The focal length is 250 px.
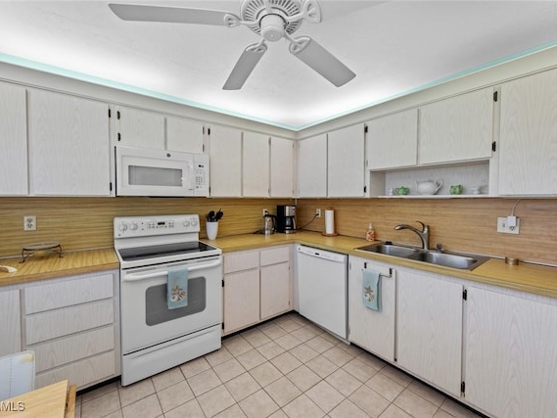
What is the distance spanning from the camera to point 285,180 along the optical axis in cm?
319

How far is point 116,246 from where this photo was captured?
7.07 feet

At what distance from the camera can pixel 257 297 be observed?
255 cm

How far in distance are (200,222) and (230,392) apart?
5.33 feet

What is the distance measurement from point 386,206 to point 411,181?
0.34 metres

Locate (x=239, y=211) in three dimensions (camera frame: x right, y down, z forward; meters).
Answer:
(-0.50, 0.04, 3.10)

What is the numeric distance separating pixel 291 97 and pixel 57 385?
8.20ft

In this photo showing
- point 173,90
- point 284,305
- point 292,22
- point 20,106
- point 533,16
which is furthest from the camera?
point 284,305

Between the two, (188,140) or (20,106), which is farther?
(188,140)

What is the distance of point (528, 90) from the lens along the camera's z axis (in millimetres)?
1589

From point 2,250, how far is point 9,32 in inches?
59.3

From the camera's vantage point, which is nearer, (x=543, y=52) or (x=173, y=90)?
(x=543, y=52)

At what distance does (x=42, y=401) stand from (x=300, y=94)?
252 centimetres

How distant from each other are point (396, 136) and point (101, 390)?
10.1 ft

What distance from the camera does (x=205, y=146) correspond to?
2493 millimetres

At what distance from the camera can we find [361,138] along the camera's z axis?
2516 millimetres

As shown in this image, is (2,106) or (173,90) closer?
(2,106)

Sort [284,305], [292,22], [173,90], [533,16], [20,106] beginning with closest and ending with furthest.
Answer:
[292,22], [533,16], [20,106], [173,90], [284,305]

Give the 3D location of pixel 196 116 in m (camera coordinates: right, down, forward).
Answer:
(-0.81, -0.90, 2.41)

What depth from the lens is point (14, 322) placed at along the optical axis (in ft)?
4.81

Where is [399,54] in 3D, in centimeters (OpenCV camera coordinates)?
(82, -105, 172)

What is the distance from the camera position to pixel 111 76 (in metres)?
1.99

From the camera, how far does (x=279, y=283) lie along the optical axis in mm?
2720
